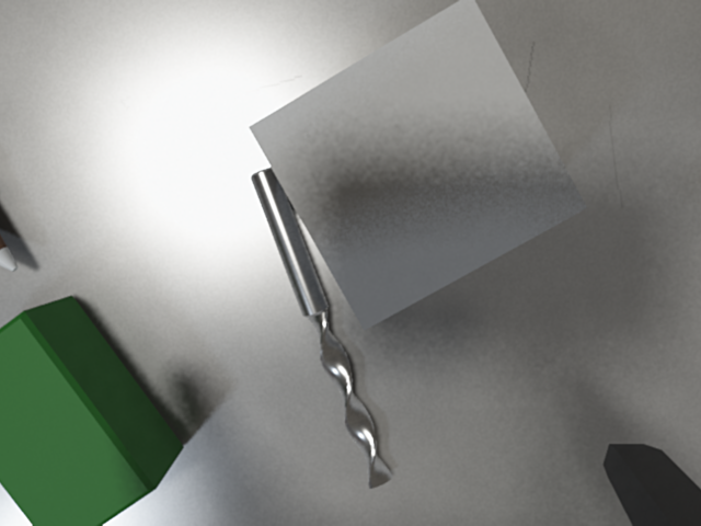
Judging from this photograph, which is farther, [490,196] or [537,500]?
[537,500]

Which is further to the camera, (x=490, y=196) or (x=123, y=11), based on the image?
(x=123, y=11)

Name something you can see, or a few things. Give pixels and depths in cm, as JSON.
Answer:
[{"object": "block", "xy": [417, 163], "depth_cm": 11.3}]

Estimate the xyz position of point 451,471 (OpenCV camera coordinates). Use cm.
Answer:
(2.5, 5.3, 15.8)

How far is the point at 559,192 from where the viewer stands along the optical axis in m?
0.11

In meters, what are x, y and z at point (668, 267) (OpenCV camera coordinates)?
(0.076, 0.001, 0.154)

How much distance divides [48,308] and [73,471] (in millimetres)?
37

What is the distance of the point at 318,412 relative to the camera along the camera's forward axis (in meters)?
0.16

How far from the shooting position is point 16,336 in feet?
0.42

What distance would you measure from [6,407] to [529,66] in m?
0.14

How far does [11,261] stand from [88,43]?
0.06 m

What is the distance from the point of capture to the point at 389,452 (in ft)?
0.52

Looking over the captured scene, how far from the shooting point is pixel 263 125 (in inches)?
4.42

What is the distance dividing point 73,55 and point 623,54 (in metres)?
0.13

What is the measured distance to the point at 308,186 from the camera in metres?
0.11

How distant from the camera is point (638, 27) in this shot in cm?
14.9

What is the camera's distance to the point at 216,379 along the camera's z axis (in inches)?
6.11

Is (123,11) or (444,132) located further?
(123,11)
